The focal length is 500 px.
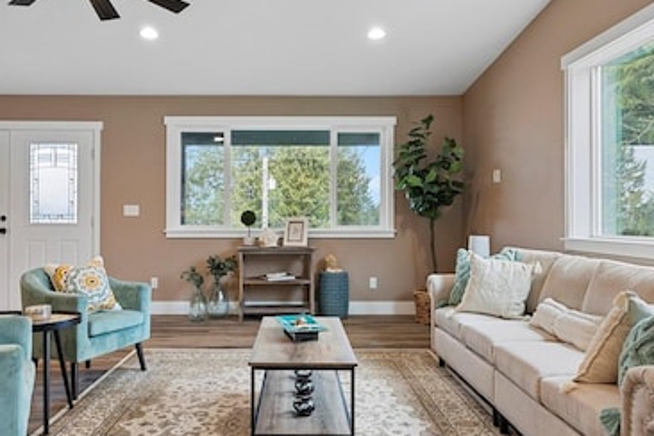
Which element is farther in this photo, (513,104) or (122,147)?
(122,147)

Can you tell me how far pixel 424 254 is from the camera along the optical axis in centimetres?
586

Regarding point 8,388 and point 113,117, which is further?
point 113,117

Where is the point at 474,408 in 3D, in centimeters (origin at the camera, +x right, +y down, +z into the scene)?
(85, 111, 305)

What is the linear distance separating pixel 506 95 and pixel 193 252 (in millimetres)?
3635

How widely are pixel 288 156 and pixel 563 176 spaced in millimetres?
2974

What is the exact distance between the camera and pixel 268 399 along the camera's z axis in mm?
2597

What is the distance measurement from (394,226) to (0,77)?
14.9 ft

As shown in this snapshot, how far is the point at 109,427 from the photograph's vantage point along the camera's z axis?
265cm

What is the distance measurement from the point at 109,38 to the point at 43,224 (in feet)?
7.78

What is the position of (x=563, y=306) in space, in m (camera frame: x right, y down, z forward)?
(1.36, 0.51, 3.04)

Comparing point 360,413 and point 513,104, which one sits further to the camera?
point 513,104

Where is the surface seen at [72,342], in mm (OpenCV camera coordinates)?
(-1552, 751, 2989)

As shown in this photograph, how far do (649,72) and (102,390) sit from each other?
12.9 ft

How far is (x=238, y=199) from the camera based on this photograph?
5745mm

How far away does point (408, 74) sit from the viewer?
5.29m

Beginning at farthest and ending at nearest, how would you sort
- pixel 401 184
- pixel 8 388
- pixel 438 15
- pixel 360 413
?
pixel 401 184 > pixel 438 15 > pixel 360 413 > pixel 8 388

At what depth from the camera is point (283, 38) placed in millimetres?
4482

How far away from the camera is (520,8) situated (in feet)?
13.2

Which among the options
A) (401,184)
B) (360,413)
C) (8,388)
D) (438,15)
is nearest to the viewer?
(8,388)

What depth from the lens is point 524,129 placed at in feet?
14.4

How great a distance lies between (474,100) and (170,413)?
438 centimetres

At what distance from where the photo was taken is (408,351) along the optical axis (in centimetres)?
432
